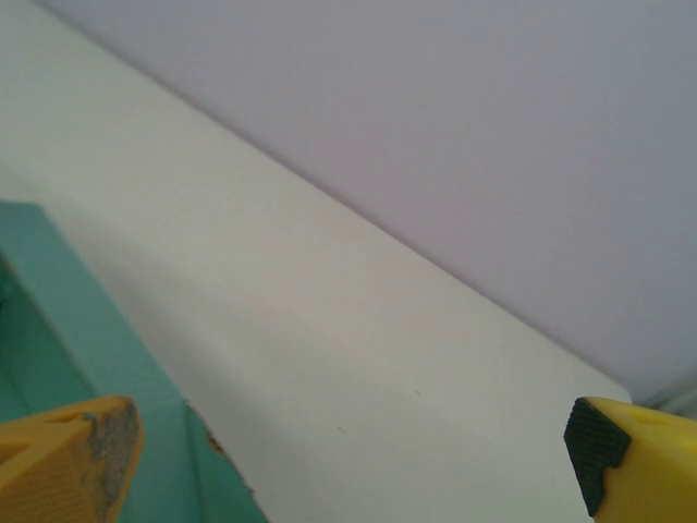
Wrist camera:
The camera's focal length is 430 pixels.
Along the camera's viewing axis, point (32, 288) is 20.0 cm out.
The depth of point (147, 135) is 50.6 cm.
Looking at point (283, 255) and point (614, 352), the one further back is point (614, 352).
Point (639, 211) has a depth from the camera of 49.1 cm.
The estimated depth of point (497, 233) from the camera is 55.8 cm.
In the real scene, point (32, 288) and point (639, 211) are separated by 57.2 cm, point to point.
